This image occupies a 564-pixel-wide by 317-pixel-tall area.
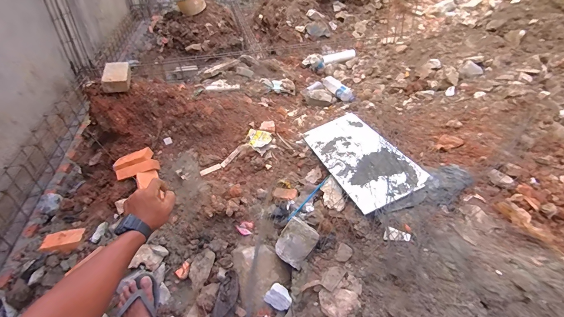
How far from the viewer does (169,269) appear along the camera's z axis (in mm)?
987

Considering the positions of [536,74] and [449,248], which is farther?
[536,74]

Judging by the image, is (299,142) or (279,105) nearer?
(299,142)

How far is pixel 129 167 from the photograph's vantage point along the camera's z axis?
1.193 meters

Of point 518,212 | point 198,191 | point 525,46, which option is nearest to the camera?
point 518,212

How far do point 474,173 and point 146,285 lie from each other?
3.572 feet

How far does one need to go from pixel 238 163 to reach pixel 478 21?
5.250 ft

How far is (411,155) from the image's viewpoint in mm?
1071

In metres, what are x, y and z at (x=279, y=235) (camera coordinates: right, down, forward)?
(-0.012, 0.260, 1.000)

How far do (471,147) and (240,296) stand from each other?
917mm

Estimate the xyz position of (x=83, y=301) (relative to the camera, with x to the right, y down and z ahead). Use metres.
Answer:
(-0.307, 0.221, 0.435)

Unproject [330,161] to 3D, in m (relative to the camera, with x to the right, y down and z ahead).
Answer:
(0.181, 0.008, 1.115)

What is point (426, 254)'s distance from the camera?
0.790 m

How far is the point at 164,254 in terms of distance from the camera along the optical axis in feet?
3.317

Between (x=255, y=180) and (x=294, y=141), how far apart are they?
0.269 metres

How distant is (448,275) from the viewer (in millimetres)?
748

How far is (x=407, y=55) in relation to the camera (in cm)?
184.5

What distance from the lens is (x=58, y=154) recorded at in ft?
6.060

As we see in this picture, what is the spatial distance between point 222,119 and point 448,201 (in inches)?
36.46

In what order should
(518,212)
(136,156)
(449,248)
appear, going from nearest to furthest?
(449,248), (518,212), (136,156)

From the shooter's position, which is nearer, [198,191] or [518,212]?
[518,212]

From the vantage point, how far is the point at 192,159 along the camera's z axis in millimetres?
1227

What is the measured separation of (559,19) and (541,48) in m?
0.256
